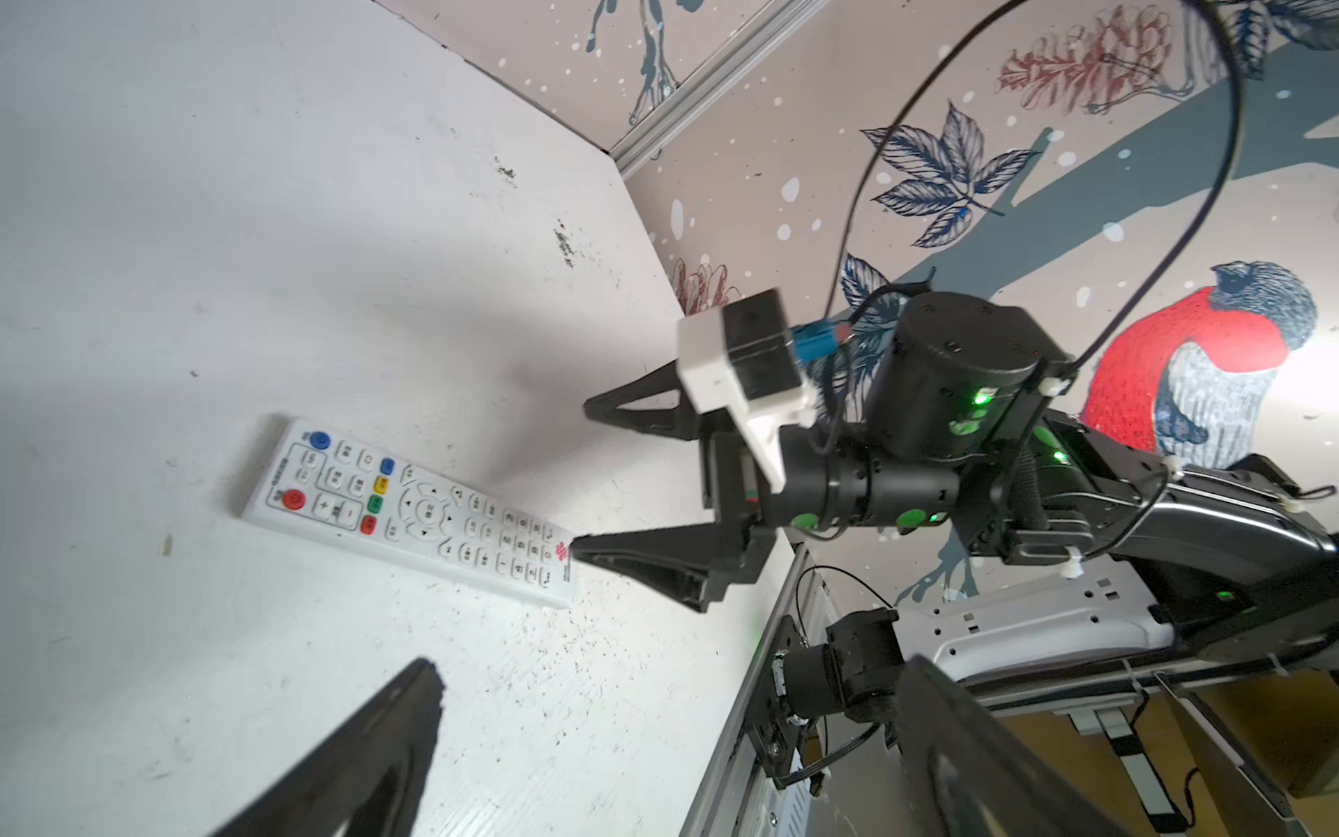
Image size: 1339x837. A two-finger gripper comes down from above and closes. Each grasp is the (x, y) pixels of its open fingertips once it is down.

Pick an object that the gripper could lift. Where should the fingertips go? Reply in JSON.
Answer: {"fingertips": [[421, 601], [463, 478]]}

